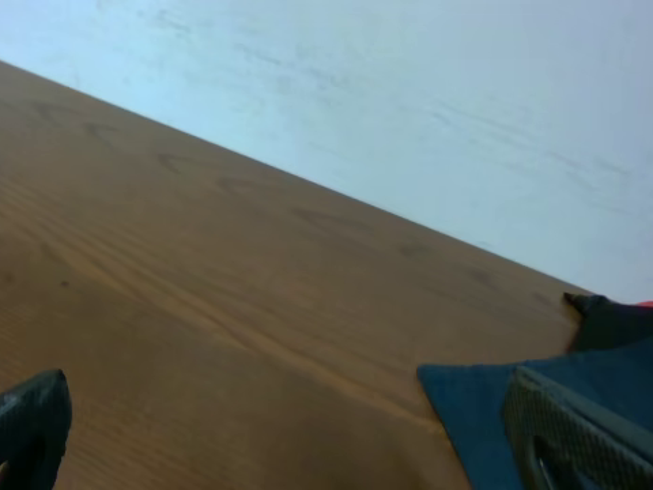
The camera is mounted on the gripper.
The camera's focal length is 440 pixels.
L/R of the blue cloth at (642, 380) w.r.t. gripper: right
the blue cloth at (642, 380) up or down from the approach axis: down
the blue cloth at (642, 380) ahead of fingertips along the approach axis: 22.7 cm
